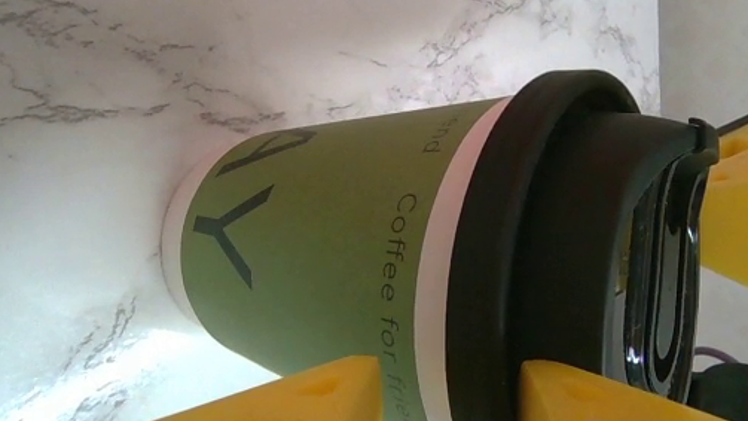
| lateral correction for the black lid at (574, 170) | Right. |
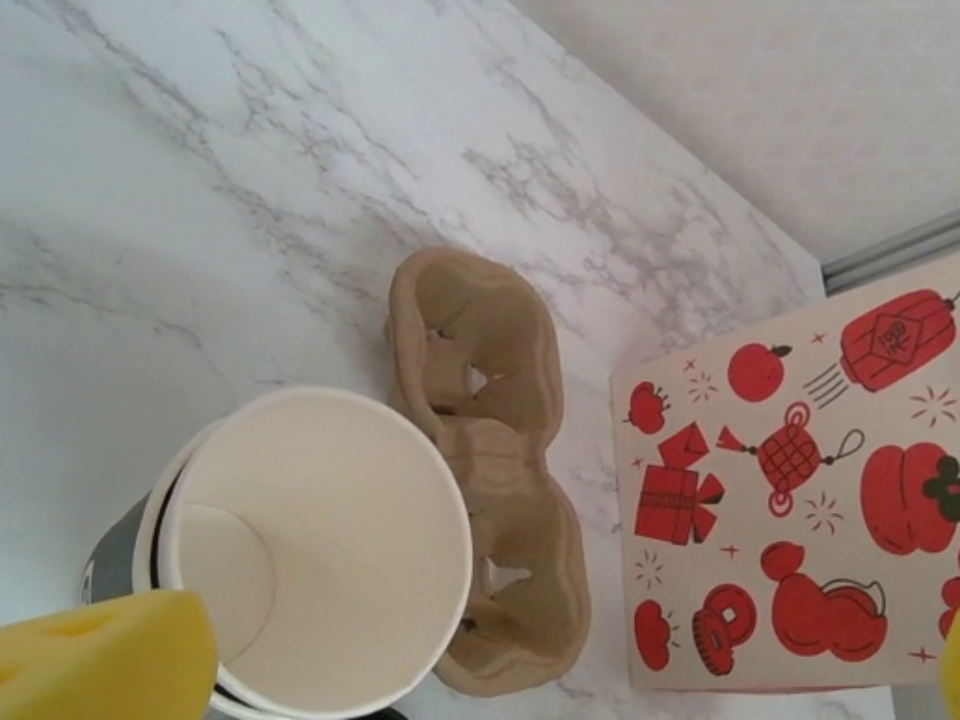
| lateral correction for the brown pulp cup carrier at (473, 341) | Left. |
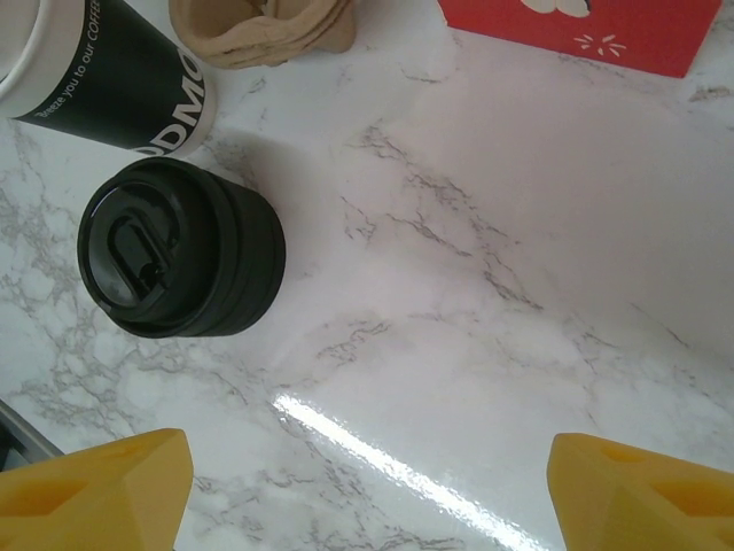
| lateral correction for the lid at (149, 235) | Left. |
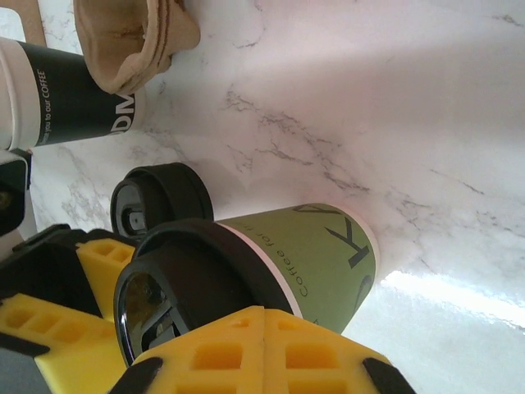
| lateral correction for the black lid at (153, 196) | Left. |
